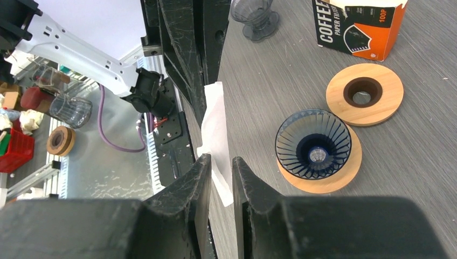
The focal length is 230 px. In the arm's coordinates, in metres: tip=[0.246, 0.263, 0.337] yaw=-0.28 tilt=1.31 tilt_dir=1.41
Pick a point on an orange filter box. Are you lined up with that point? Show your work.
Orange filter box: pixel (357, 24)
Going straight down, the gripper lands at: (296, 208)
Offset right in the image ≈ 0.151 m
Offset up in the image ≈ 0.279 m
Image right, in the arm's axes = (cos(yaw), sin(yaw)) = (cos(-0.28), sin(-0.28)) = (0.961, -0.276)
Image up, in the arm's axes = (-sin(yaw), cos(yaw)) = (0.276, 0.961)
Move = offset right × image right + offset up × image up = 0.151 × (0.961, -0.276) + 0.279 × (0.276, 0.961) = (0.222, 0.226) m
New position = tip + move = (0.246, 0.263) + (0.222, 0.226) = (0.468, 0.489) m
Length of the move = √(0.222² + 0.226²) = 0.317 m
Lined up (within 0.02 m)? 0.317 ≥ 0.02, so no
